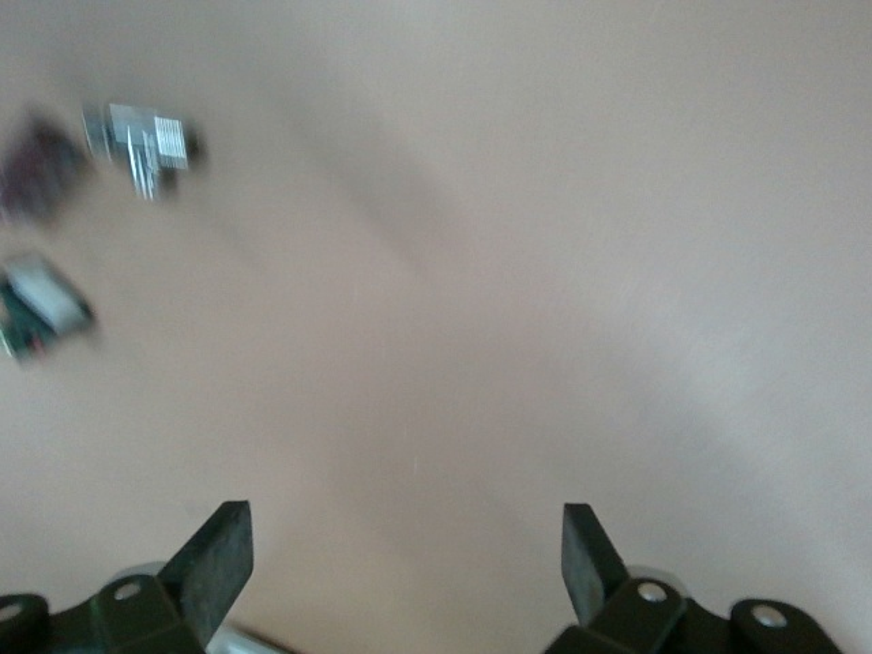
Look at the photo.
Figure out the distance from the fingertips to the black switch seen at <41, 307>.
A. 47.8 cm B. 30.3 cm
B

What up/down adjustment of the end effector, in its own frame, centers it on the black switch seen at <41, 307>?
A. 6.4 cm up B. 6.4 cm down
A

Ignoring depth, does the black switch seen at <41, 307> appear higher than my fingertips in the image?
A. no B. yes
B

